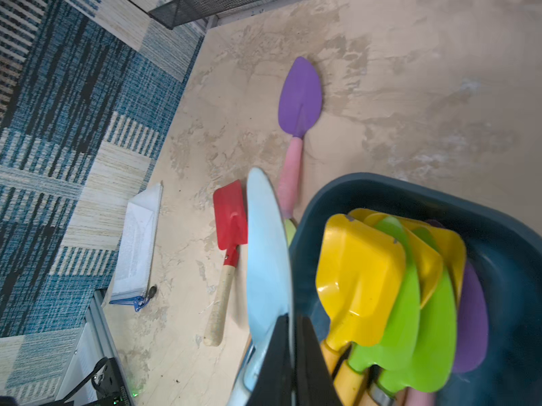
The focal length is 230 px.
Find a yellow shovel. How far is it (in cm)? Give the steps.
Position in the image: (361, 268)
Endpoints: (317, 290), (393, 304)
Apparent span = √((393 - 317)² + (304 - 290)²) = 77 px
Real span ≈ 6.2 cm
Depth = focal length · real span / apparent span = 230 · 6.2 / 77 = 18.5 cm
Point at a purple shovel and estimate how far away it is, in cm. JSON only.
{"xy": [300, 103], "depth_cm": 32.3}
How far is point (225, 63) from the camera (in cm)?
49.0
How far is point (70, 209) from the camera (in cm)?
54.0
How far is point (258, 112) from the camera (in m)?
0.384
